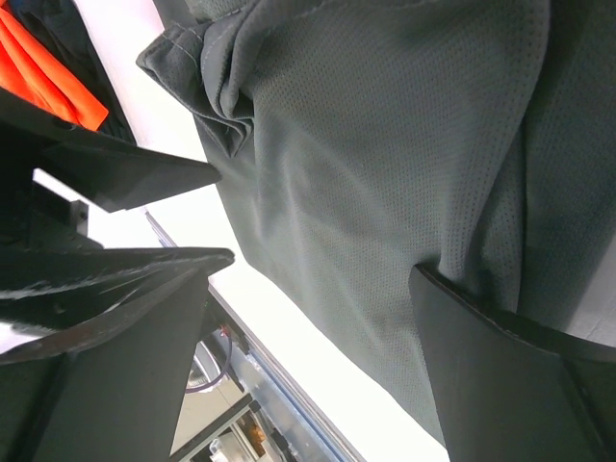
- How much distance lies between point (x=432, y=328) and point (x=444, y=126), point to point? I need it in centimetres. Roughly is fine.
= 6
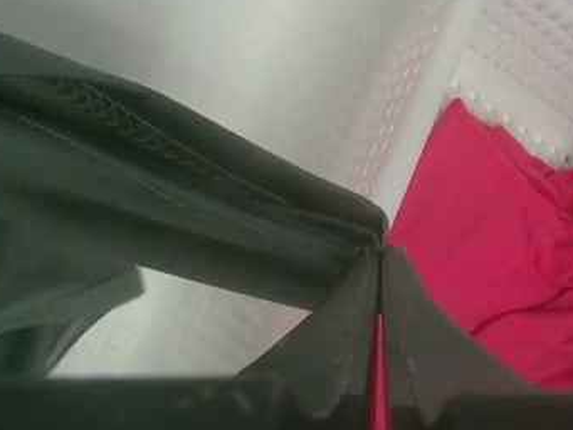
- How much distance lies between point (x=113, y=360) and point (x=56, y=427), point to point? I need it in centimetres. Roughly is fine.
= 31
